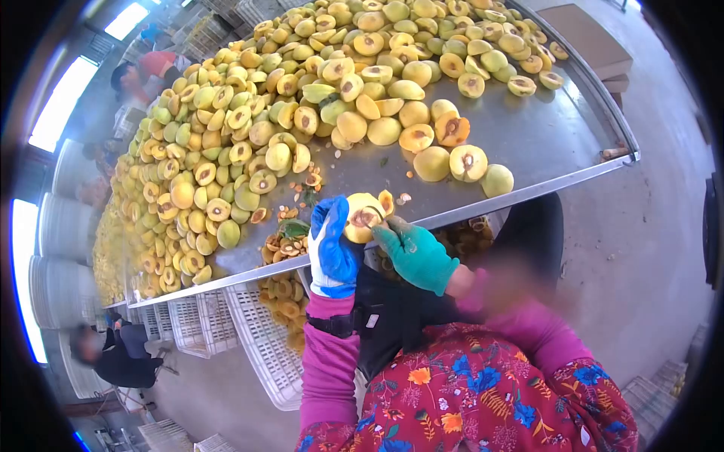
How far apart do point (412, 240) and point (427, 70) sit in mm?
414

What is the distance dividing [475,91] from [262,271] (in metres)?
0.60

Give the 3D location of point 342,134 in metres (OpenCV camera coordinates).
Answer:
(-0.053, -0.198, 0.445)

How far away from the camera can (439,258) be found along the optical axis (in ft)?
0.88

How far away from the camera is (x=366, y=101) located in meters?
0.41

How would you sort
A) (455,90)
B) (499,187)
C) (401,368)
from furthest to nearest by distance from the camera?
1. (455,90)
2. (499,187)
3. (401,368)

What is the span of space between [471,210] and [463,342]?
0.677ft

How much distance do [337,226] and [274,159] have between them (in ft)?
0.99

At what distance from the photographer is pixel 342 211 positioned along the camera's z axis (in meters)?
0.27

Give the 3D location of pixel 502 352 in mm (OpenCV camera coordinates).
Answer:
(161, 146, 216)

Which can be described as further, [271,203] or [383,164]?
[271,203]

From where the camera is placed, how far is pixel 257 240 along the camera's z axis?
1.783 ft

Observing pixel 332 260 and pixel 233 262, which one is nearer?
pixel 332 260

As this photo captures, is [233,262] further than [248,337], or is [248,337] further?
[248,337]

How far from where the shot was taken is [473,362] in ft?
0.76

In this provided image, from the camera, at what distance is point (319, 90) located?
41.9 centimetres

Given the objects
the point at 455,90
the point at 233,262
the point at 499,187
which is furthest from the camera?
the point at 233,262

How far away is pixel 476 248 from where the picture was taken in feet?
1.80

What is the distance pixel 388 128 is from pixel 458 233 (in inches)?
13.68

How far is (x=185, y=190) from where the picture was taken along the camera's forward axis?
0.48 meters

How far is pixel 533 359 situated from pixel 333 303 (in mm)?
302

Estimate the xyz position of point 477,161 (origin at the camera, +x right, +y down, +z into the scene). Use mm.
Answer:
(198, -126, 377)

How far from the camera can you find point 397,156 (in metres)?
0.46
